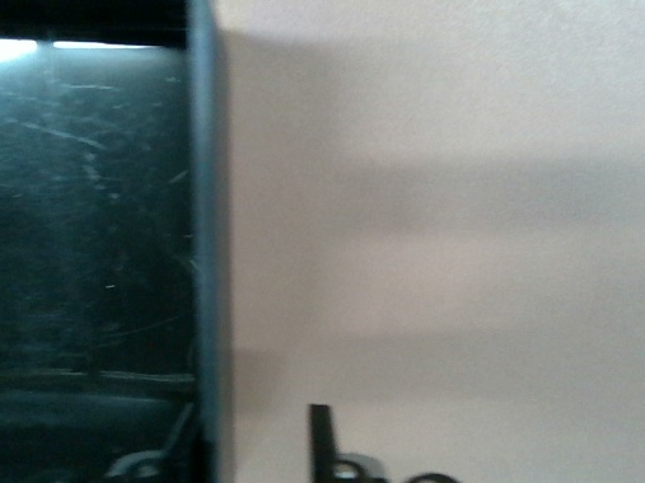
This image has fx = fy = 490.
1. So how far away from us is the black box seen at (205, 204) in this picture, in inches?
6.9 in.
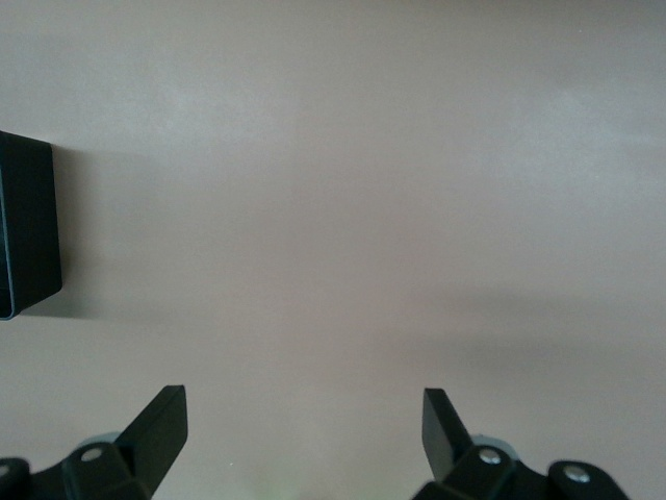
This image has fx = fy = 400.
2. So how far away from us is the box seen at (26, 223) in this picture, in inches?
20.4 in.
